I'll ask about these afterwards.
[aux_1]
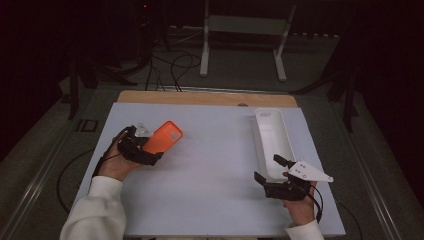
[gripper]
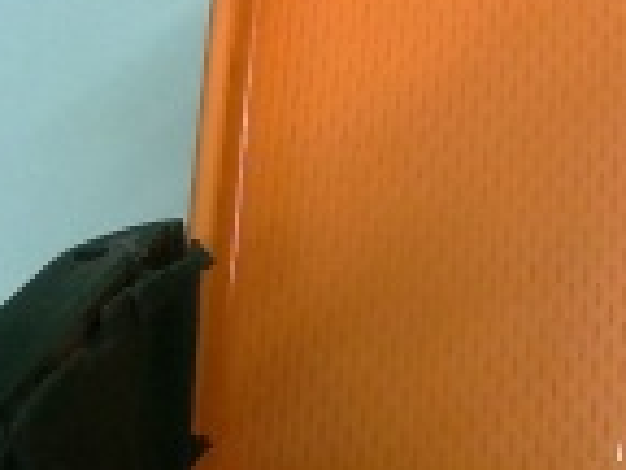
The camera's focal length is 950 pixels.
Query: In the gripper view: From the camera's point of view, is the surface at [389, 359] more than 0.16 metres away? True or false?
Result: False.
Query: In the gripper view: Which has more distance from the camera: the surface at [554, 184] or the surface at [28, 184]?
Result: surface at [28, 184]
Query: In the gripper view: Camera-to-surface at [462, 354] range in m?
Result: 0.089
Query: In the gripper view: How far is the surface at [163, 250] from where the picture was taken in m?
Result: 0.091
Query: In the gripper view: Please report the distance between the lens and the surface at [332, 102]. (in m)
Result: 0.096
